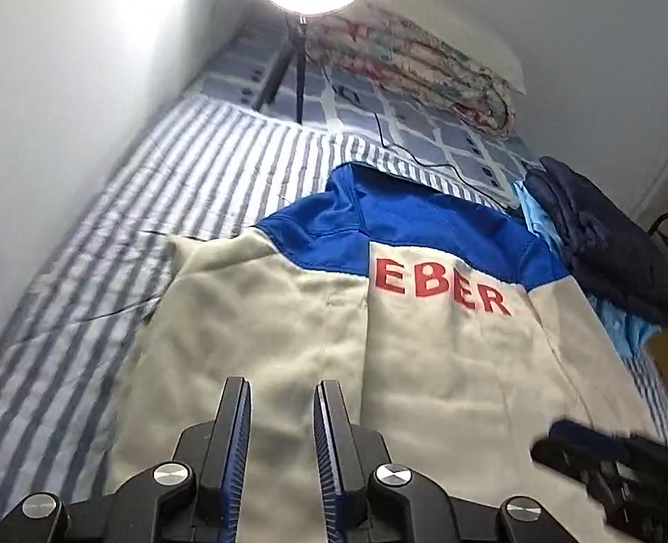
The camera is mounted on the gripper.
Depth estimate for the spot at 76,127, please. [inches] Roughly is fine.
approximately 15 in
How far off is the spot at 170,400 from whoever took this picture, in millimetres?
approximately 315 mm
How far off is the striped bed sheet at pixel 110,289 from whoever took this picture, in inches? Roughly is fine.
approximately 14 in
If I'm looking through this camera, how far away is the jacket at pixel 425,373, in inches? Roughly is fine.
approximately 17 in
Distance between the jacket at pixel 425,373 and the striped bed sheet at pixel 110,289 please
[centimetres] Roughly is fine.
approximately 32 cm
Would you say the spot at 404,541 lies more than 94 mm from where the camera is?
no
